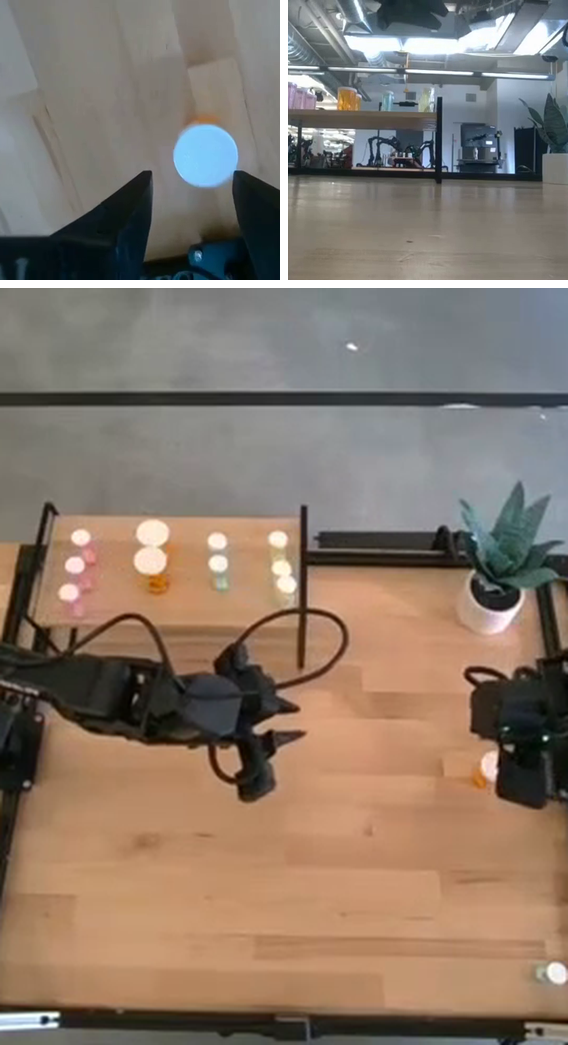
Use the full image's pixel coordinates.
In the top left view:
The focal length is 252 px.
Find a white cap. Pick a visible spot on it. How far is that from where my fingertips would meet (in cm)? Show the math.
Where the fingertips would meet: pixel (198, 182), depth ~ 10.9 cm
White cap: pixel (206, 155), depth ~ 18.0 cm
Forward = object depth - fingertip depth = 18.0 - 10.9 = 7.1 cm
Right of the fingertips ~ 1.3 cm
Down from the fingertips ~ -0.7 cm
Straight-line distance = sqrt(forward**2 + right**2 + down**2) = sqrt(7.1**2 + 1.3**2 + (-0.7)**2) = 7.3 cm
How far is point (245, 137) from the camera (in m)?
0.244
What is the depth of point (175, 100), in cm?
24.1
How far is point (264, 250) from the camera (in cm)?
8.5
